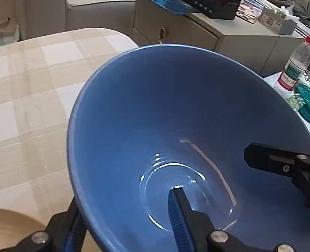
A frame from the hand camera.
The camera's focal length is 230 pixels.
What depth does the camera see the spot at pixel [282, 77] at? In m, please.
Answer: 0.646
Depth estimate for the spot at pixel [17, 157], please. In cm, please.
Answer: 24.9
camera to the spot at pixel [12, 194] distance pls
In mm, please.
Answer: 217
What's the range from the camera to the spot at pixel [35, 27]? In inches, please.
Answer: 31.4
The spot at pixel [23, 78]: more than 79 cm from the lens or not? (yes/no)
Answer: no
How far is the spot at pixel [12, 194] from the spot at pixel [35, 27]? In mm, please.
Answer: 835
